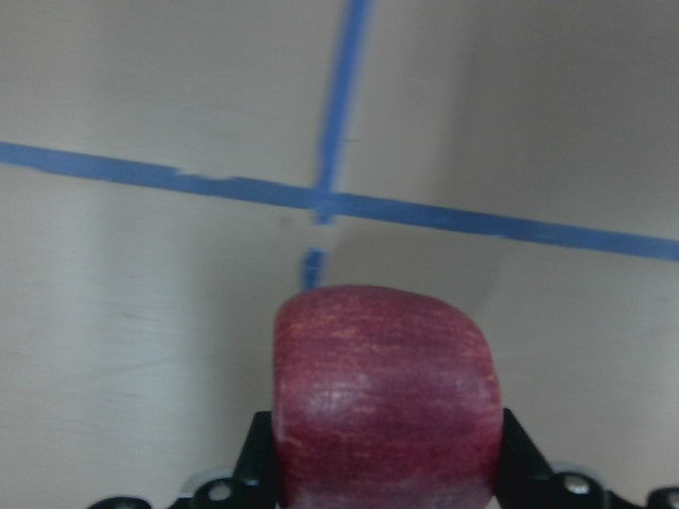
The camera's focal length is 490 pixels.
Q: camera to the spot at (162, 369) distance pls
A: Around 237 mm
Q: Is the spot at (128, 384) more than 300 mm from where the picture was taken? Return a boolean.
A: False
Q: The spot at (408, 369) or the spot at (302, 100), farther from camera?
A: The spot at (302, 100)
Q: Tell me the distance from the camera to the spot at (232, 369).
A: Around 240 mm
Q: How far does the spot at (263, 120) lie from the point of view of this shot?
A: Around 216 mm
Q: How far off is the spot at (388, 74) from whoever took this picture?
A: Around 216 mm
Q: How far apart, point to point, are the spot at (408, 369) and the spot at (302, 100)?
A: Around 133 mm
